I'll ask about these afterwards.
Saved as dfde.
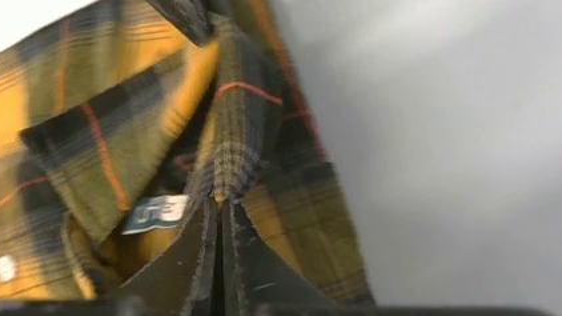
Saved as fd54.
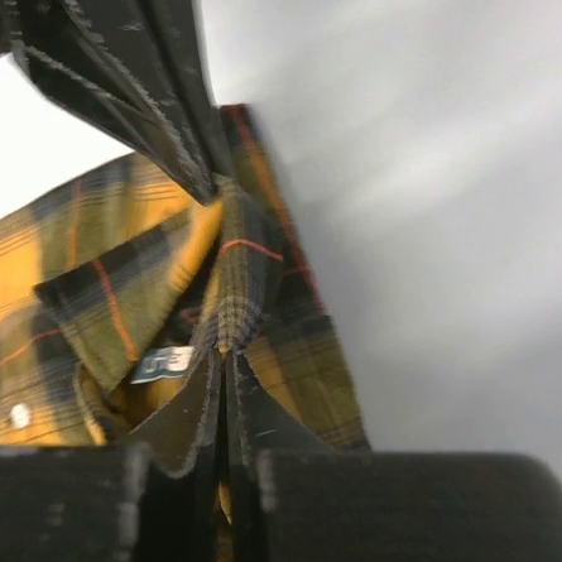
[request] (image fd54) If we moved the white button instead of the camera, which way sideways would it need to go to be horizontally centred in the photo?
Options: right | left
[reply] right
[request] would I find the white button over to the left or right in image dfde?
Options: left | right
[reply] left
